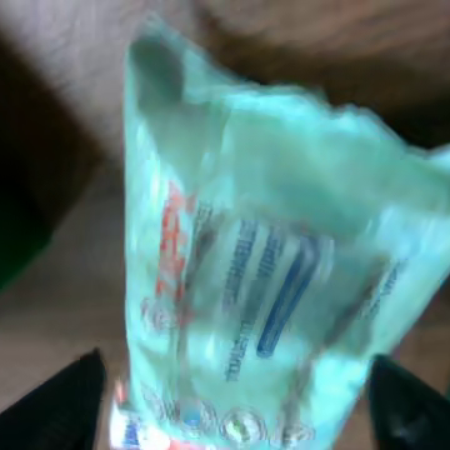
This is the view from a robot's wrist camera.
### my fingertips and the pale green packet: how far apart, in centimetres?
Measured at the fingertips, my distance to the pale green packet is 3.9 cm.

